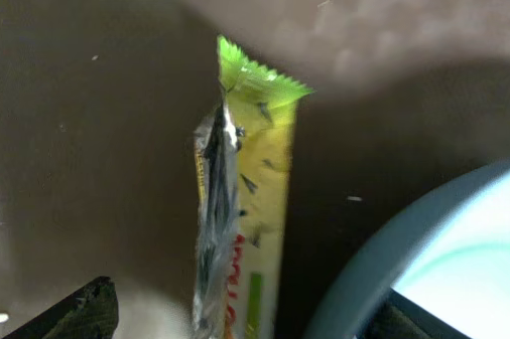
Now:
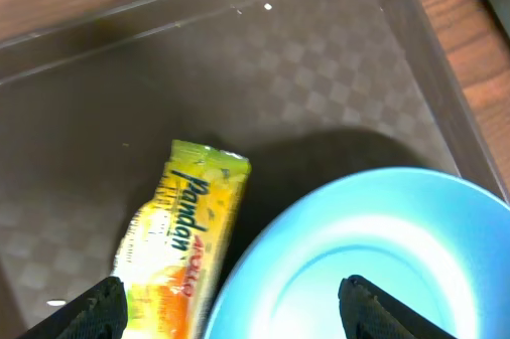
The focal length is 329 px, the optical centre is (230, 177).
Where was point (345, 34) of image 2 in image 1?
out of view
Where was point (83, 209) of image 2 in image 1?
[28, 171]
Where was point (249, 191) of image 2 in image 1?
[298, 142]
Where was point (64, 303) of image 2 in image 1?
[8, 318]
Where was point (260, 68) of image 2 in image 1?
out of view
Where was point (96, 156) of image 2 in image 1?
[44, 82]
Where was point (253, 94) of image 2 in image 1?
out of view
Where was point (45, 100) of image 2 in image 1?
out of view
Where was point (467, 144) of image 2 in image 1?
out of view
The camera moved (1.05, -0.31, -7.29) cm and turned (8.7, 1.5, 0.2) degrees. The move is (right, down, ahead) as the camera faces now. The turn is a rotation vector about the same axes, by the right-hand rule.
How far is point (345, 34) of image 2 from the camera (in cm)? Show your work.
Match in image 1: out of view, so can't triangulate
Estimated depth ≈ 21.6 cm
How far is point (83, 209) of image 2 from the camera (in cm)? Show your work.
Match in image 1: (28, 171)
Lens distortion: small
Without the rotation = (28, 171) rotated by (-8.7, -1.5, -0.2) degrees = (14, 222)
Parallax in x = 14 − 83 = -69 px
Pixels from centre = 14 − 230 = -216 px
Depth = (focal length × move right − pixels from centre × move ahead) ÷ parallax = (329 × 1.05 − (-216) × (-7.29)) ÷ (-69) = (345.45 − 1574.64) ÷ (-69) = -1229.19 ÷ (-69) = 17.8 cm
